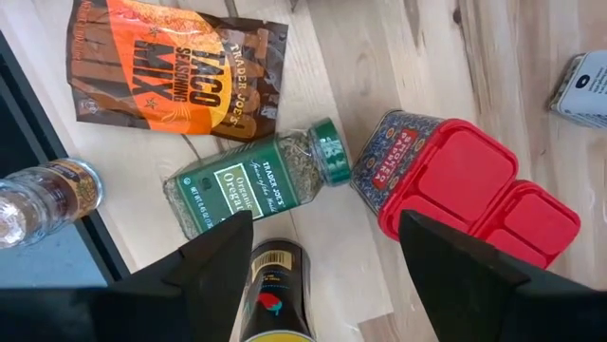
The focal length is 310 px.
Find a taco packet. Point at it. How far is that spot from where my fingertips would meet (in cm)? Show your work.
Where the fingertips would meet: at (332, 223), depth ≈ 10.9 cm
Taco packet: at (172, 66), depth ≈ 18.6 cm
Ahead = object depth − fingertip depth = 18.6 − 10.9 = 7.7 cm
Right of the fingertips ≈ -9.0 cm
Down from the fingertips ≈ -8.1 cm
Total distance = √(ahead² + right² + down²) = √(7.7² + (-9.0)² + (-8.1)²) = 14.3 cm
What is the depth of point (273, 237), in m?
0.234
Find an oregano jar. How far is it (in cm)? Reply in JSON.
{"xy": [257, 185], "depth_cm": 17.9}
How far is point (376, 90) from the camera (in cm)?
21.2
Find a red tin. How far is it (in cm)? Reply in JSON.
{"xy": [455, 180], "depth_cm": 14.5}
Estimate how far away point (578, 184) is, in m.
0.241
